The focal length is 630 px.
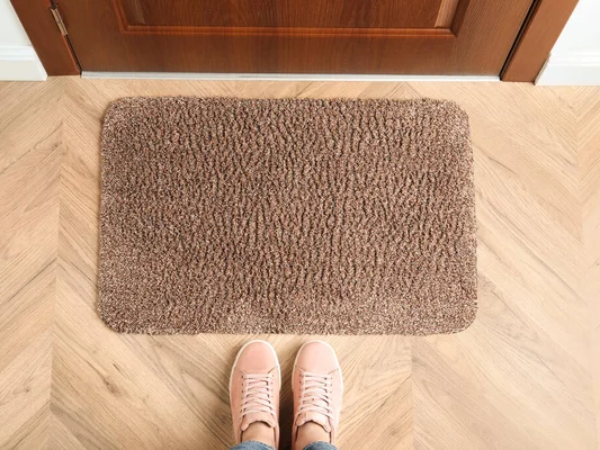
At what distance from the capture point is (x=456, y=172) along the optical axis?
1200mm

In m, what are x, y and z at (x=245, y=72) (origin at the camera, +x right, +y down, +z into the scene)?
(-0.11, -0.30, 1.24)

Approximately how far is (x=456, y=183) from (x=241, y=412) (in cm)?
58

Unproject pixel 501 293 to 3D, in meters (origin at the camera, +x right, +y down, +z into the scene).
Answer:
(0.37, 0.13, 1.15)

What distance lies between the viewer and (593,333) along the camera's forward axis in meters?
1.14

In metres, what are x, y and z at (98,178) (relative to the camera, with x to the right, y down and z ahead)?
(-0.38, -0.09, 1.20)

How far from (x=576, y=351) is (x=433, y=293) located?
0.27 metres

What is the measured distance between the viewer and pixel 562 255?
118 cm

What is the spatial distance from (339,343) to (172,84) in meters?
0.60

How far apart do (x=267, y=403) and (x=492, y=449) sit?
0.40 meters

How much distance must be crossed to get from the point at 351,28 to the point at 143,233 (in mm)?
533

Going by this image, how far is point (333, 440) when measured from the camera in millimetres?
1069

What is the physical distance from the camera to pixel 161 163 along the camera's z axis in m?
1.19

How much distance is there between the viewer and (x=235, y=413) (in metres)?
1.07

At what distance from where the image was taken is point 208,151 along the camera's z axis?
3.94ft

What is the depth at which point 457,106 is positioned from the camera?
1237mm

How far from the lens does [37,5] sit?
3.50ft

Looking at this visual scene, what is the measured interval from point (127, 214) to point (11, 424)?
1.35ft
